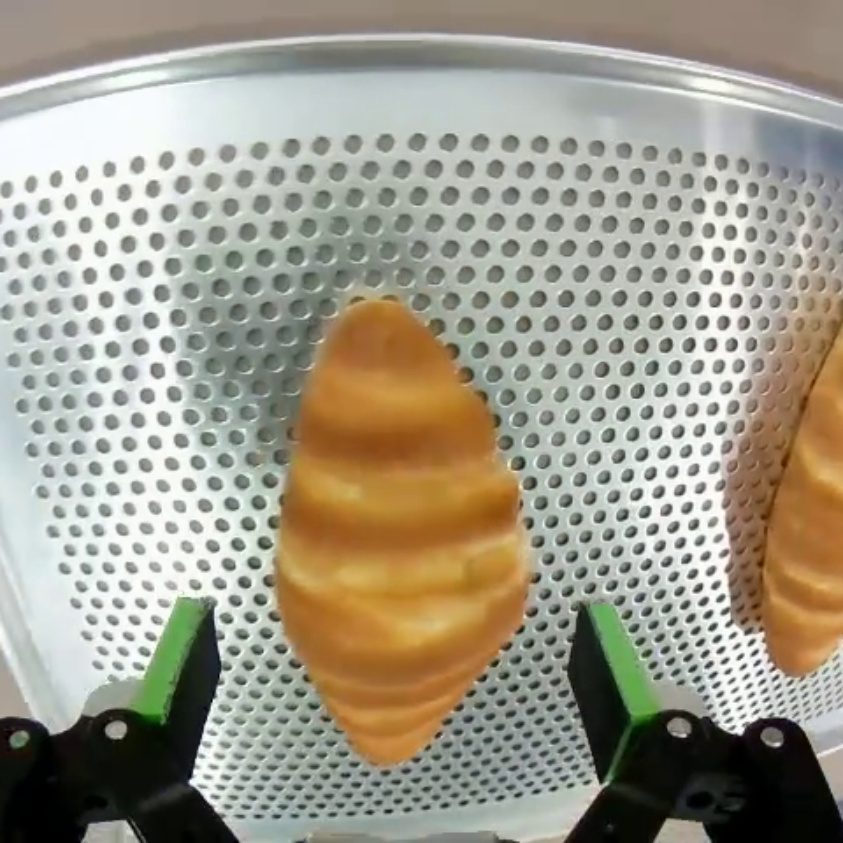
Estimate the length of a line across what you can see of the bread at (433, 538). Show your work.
True size ≈ 6.2 cm
Opposite edges: (281, 520), (525, 549)
Apparent size = √((525 - 281)² + (549 - 520)²) = 246 px
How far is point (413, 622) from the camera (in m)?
0.146
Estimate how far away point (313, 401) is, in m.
0.149
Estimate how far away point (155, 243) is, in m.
0.155
